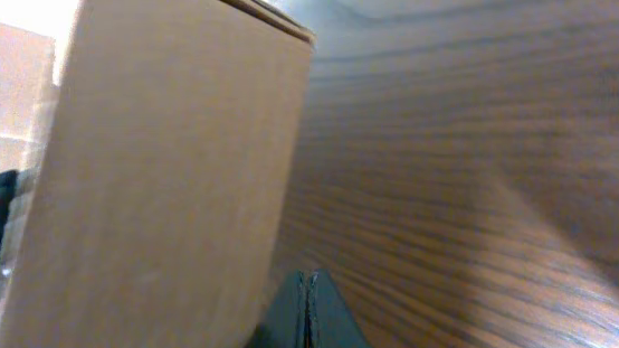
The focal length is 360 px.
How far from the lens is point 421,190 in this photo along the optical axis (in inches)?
6.00

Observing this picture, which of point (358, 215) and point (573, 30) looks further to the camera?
point (358, 215)

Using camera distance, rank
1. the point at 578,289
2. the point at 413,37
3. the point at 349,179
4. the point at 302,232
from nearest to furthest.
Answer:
1. the point at 578,289
2. the point at 413,37
3. the point at 349,179
4. the point at 302,232

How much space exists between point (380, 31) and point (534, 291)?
13.4cm

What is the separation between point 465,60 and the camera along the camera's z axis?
0.143 meters

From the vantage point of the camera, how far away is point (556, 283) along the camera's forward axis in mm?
110

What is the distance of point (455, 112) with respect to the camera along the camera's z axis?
144 millimetres

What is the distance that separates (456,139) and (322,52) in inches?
4.40

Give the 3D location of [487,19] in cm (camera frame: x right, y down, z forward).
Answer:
(6.9, -5.9, 13.7)

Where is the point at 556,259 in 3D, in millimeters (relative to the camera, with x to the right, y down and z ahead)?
(76, 26, 111)

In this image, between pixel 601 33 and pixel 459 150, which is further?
pixel 459 150

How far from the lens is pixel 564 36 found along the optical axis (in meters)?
0.116

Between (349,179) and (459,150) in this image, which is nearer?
(459,150)

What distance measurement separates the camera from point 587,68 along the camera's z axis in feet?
0.362

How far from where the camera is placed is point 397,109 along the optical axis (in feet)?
0.552

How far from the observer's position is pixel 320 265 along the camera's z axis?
7.82 inches

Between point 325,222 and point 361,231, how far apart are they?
2.7 cm

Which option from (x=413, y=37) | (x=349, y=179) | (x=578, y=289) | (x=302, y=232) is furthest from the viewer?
(x=302, y=232)

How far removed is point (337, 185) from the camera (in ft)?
0.639

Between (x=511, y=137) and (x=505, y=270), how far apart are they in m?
0.046

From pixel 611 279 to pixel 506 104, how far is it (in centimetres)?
6.2

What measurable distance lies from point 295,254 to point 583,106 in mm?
157

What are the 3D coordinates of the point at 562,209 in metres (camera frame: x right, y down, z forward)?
(0.078, 0.011, 0.111)
